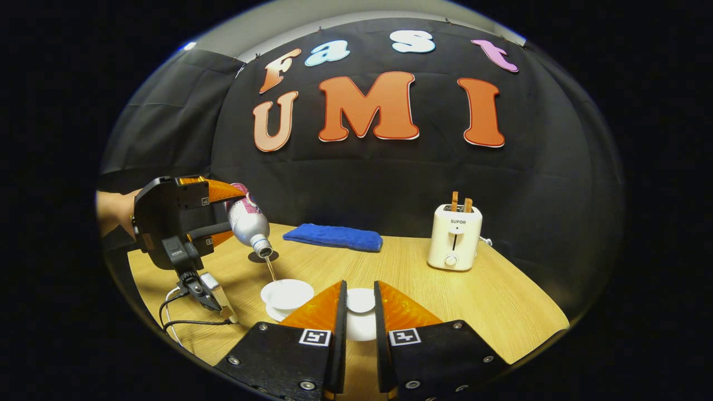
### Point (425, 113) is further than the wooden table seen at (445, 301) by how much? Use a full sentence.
With the wooden table seen at (445, 301) set to zero depth, point (425, 113) sits at 20.1 centimeters.

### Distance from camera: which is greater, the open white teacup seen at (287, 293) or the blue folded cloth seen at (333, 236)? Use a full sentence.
Of the open white teacup seen at (287, 293) and the blue folded cloth seen at (333, 236), the more distant from the viewpoint is the blue folded cloth.

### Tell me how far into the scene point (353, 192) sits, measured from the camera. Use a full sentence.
The z-distance from the camera to point (353, 192) is 62.5 centimeters.

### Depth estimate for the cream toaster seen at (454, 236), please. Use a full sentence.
The cream toaster seen at (454, 236) appears at a camera distance of 33.7 centimeters.

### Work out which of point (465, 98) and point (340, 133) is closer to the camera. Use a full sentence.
Of point (465, 98) and point (340, 133), the one in front from the camera's view is point (465, 98).

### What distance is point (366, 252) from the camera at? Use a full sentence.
The estimated depth of point (366, 252) from the camera is 51.0 centimeters.

